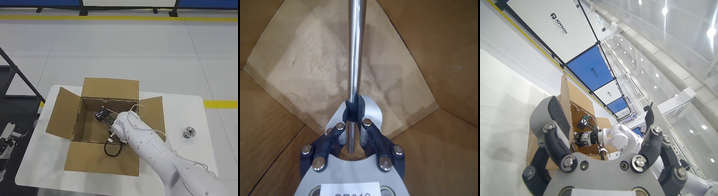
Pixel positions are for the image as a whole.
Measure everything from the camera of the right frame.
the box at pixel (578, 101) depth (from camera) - 51cm
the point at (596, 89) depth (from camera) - 363cm
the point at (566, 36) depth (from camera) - 208cm
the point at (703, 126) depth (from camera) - 440cm
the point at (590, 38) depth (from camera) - 225cm
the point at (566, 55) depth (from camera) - 238cm
